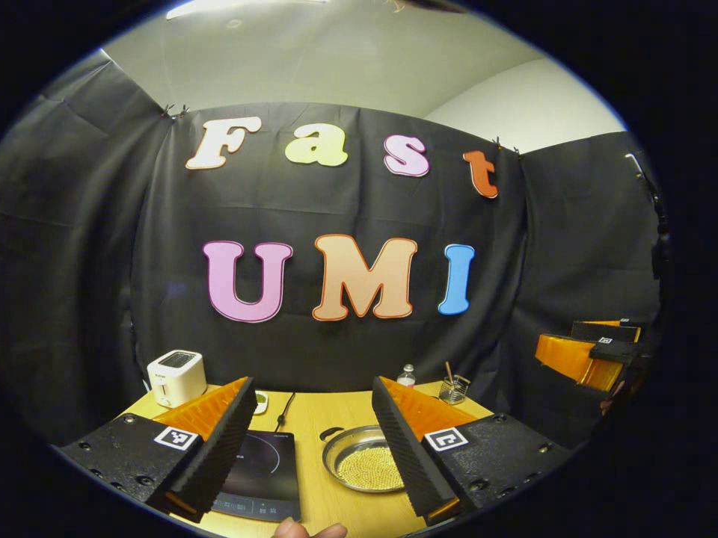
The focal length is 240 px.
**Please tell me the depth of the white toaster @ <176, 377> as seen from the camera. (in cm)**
About 42.5 cm.

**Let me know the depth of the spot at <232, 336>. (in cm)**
About 66.6 cm.

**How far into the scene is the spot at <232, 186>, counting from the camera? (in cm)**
About 69.1 cm.

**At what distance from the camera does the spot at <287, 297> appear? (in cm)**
About 71.1 cm.

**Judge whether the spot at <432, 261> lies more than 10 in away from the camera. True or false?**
True.

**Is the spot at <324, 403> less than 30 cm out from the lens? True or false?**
False.

